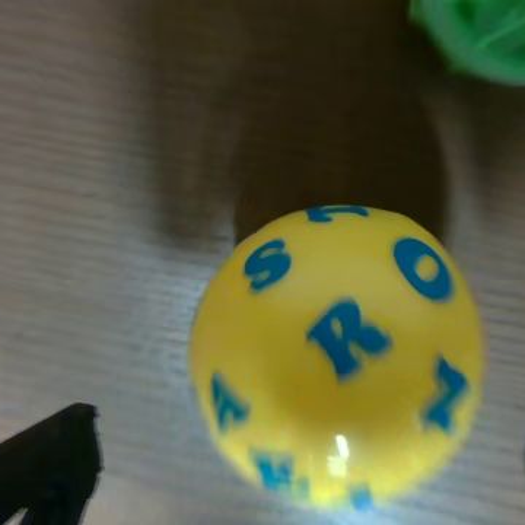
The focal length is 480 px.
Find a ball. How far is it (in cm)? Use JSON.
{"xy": [337, 355], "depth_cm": 7.8}
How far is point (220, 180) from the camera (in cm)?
13.0
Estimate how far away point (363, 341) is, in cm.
7.9
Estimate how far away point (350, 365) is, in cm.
7.8
